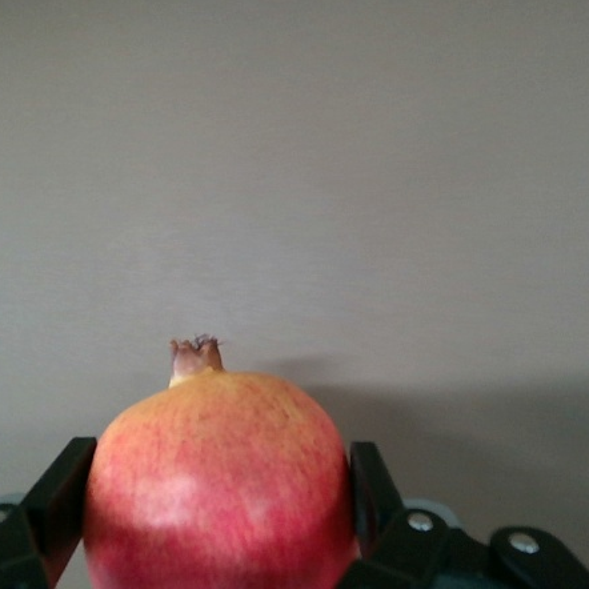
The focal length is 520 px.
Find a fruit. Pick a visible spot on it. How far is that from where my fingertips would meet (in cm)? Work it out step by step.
Where the fingertips would meet: pixel (227, 459), depth: about 16.4 cm
Fruit: pixel (219, 485), depth: about 11.4 cm
Ahead = object depth - fingertip depth = 11.4 - 16.4 = -5.0 cm
Right of the fingertips: about 0.1 cm
Down from the fingertips: about -1.2 cm
Straight-line distance = sqrt(ahead^2 + right^2 + down^2) = sqrt((-5.0)^2 + 0.1^2 + (-1.2)^2) = 5.1 cm
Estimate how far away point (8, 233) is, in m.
0.262
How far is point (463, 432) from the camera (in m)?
0.202
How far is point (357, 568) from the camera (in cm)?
8.9
